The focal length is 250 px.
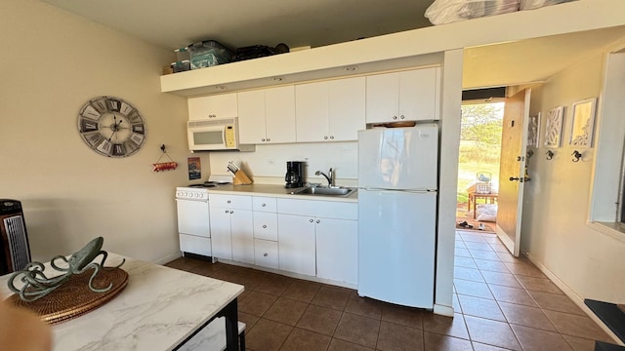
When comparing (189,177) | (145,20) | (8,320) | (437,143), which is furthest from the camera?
(189,177)

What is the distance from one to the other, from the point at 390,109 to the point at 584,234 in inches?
75.2

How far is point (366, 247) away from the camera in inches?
85.2

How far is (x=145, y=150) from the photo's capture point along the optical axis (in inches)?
108

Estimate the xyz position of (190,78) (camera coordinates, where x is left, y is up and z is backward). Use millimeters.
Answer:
(1329, 1062, -2725)

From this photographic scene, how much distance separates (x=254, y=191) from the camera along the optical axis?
270 centimetres

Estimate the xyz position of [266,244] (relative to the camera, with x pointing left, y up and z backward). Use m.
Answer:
(0.49, -0.73, -2.64)

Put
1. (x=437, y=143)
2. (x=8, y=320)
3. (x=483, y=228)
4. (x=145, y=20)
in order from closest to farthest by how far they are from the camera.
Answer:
(x=8, y=320), (x=437, y=143), (x=145, y=20), (x=483, y=228)

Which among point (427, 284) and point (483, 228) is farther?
point (483, 228)

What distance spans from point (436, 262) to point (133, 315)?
2.02m

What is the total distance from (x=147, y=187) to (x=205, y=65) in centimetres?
150

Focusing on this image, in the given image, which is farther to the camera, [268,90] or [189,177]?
[189,177]

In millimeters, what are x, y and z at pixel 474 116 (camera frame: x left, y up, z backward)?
(-3245, 1186, -5004)

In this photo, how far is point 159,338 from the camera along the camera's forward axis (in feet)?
2.56

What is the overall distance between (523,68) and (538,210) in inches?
61.8

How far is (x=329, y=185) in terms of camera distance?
2.91 m

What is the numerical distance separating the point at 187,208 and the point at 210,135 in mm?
926

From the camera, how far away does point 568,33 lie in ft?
5.32

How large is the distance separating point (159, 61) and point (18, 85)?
1.28 meters

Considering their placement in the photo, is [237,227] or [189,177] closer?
[237,227]

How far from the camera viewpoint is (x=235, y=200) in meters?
2.73

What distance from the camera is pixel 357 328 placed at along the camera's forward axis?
189 centimetres

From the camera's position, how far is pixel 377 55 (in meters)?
2.03
